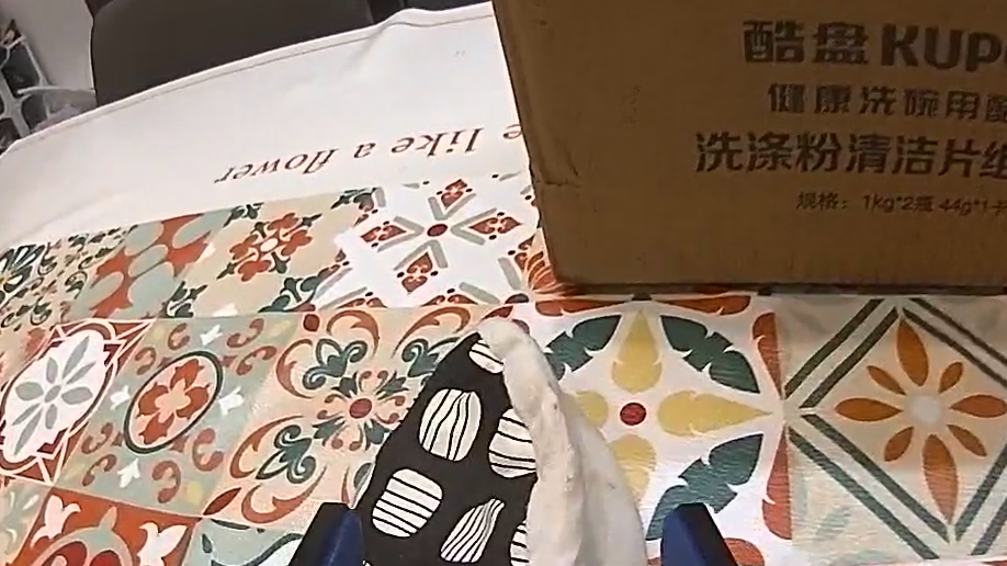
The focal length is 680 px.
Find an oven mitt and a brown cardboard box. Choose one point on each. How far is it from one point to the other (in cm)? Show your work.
Oven mitt: at (495, 508), depth ≈ 13.8 cm
Brown cardboard box: at (793, 47), depth ≈ 15.2 cm
Gap across the image ≈ 13.5 cm
Depth gap = 15.2 - 13.8 = 1.4 cm
Straight-line distance = √(gap across the image² + depth gap²) = √(13.5² + 1.4²) = 13.6 cm
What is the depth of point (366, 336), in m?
0.250
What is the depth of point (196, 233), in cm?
34.7
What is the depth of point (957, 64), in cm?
14.0
